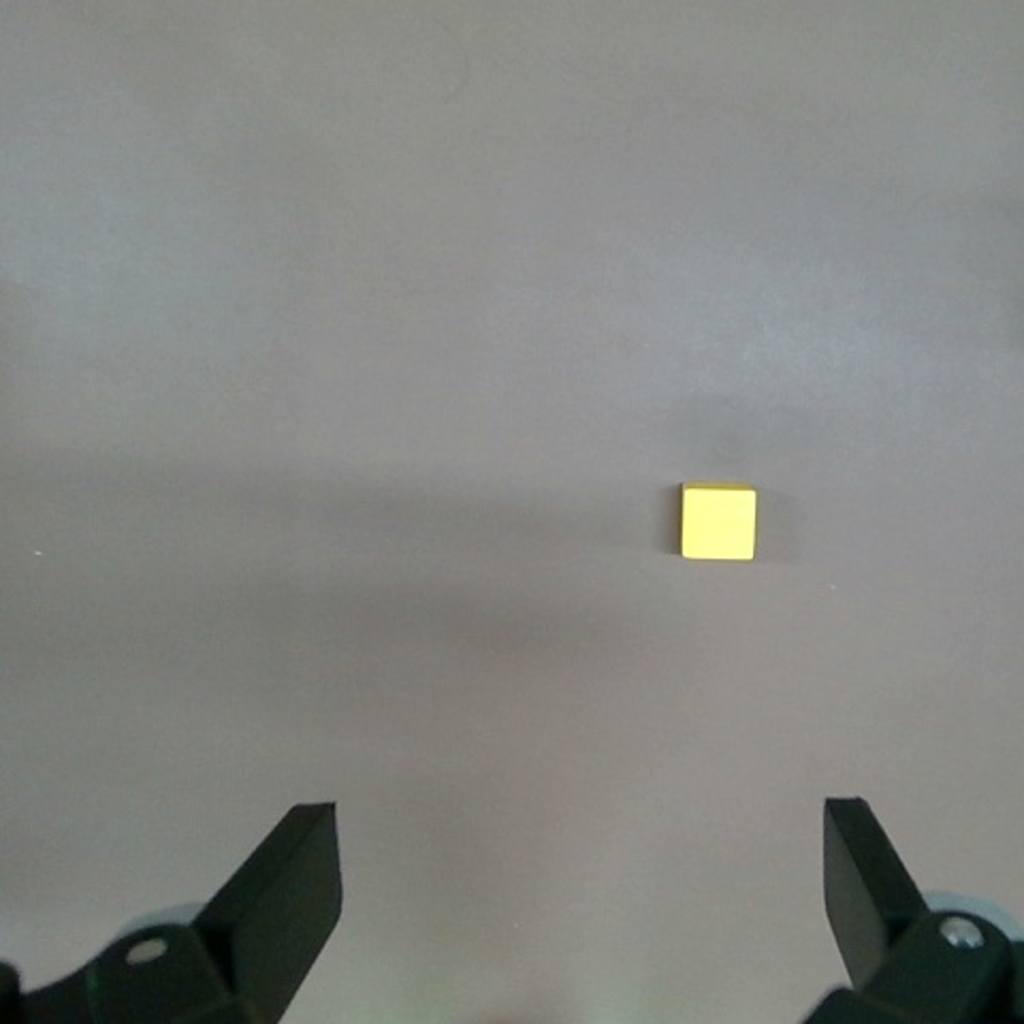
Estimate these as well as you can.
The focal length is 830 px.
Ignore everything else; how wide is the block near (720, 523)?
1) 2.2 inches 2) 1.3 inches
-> 1
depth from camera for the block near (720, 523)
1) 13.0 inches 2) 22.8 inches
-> 2
